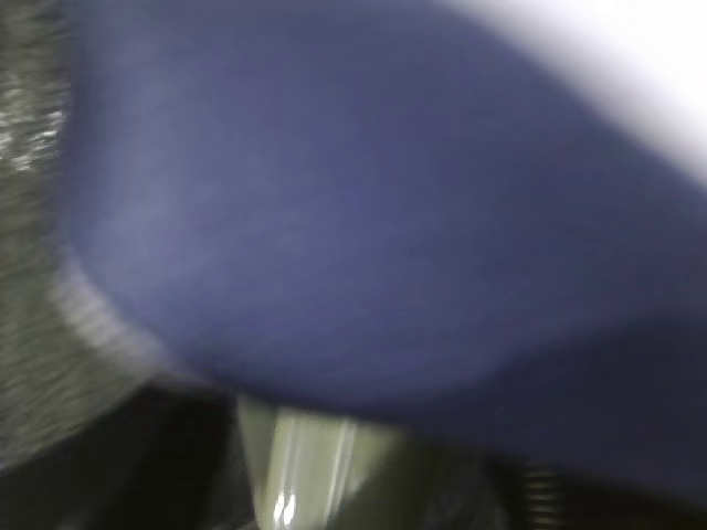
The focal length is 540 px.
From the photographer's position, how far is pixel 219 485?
79 millimetres

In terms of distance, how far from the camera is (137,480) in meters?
0.065

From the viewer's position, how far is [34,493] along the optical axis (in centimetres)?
6.2

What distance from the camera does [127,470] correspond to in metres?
0.067

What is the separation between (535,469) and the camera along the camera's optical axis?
0.223ft

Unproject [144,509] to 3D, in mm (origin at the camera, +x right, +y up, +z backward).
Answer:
(-23, -29, -59)

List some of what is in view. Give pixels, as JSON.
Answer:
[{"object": "pale green lunch box", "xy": [304, 464]}]

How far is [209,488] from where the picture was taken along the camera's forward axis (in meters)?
0.073

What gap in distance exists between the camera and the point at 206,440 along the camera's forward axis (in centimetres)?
7.7

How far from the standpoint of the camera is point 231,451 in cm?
8.6

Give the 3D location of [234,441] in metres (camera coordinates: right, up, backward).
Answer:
(-0.020, -0.032, -0.089)
